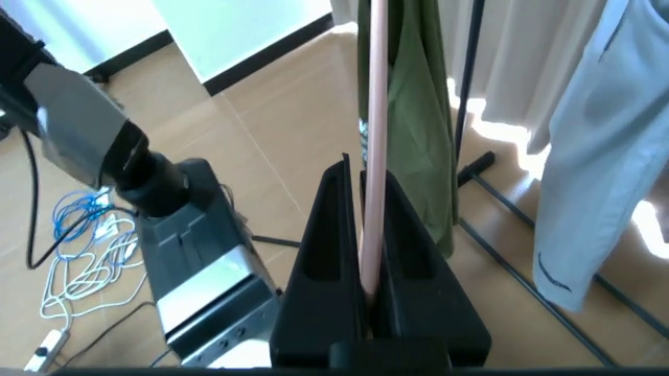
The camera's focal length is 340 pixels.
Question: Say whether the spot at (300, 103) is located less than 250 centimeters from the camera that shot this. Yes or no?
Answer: Yes.

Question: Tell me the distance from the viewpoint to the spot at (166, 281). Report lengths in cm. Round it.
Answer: Approx. 46 centimeters.

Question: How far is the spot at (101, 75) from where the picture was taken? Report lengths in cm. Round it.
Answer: Approx. 220 centimeters.

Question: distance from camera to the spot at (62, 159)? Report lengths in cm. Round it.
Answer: Approx. 37 centimeters.

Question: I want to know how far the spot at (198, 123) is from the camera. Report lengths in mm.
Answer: Approx. 1749 millimeters.

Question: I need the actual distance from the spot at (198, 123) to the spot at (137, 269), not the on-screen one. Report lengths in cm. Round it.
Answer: Approx. 79 centimeters.

